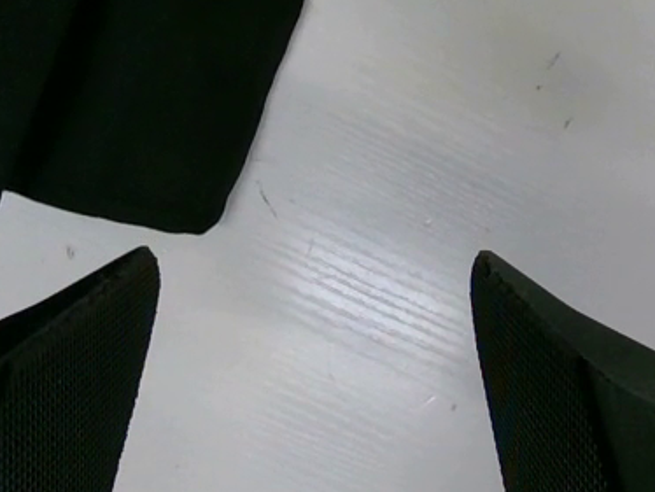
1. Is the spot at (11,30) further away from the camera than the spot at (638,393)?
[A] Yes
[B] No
[A]
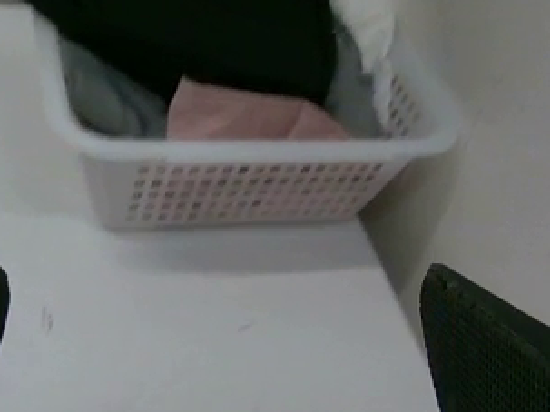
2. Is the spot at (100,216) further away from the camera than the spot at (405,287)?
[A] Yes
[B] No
[B]
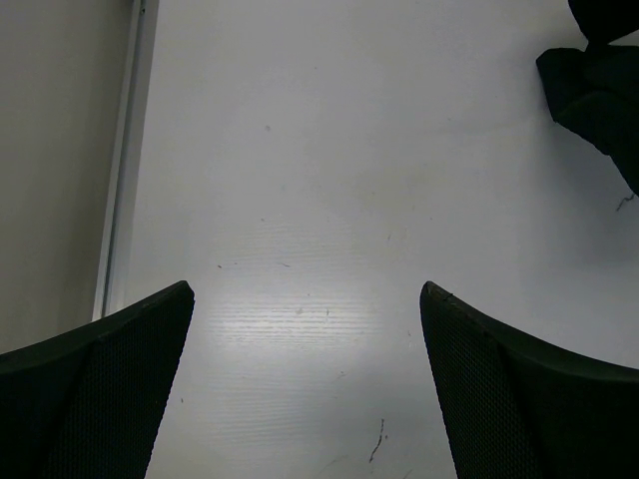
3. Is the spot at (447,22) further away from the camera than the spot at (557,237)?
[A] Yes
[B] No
[A]
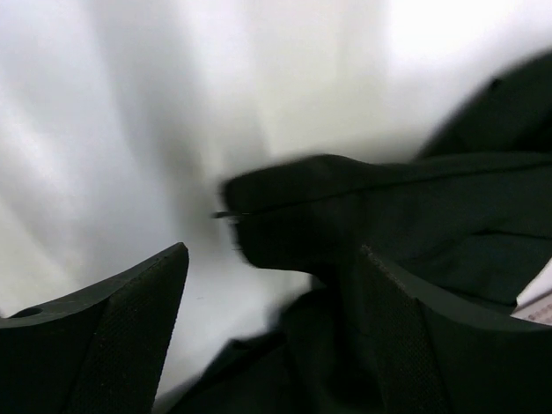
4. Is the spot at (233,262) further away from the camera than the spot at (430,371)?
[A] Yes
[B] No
[A]
